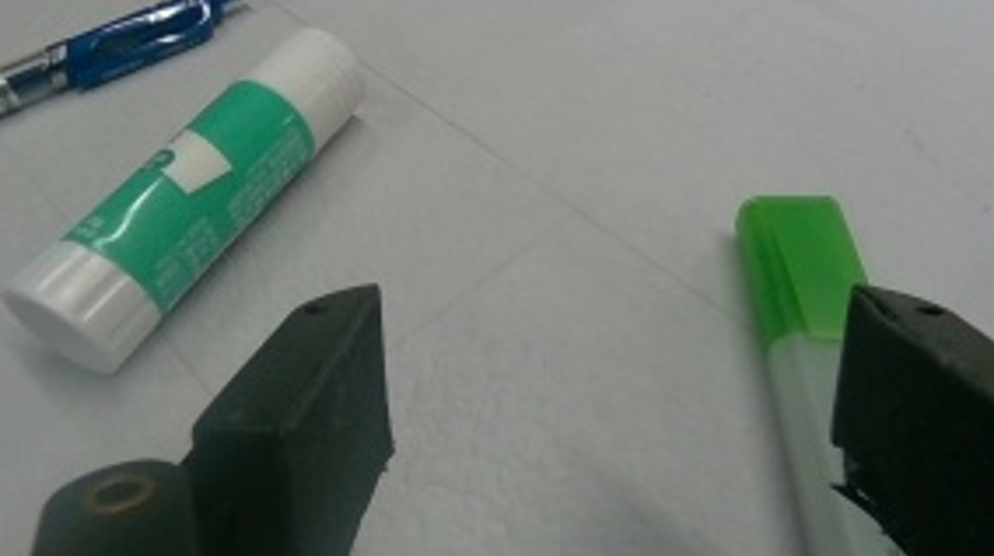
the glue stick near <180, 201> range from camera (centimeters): 16.0
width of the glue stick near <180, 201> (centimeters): 2.4
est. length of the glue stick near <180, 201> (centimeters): 9.7
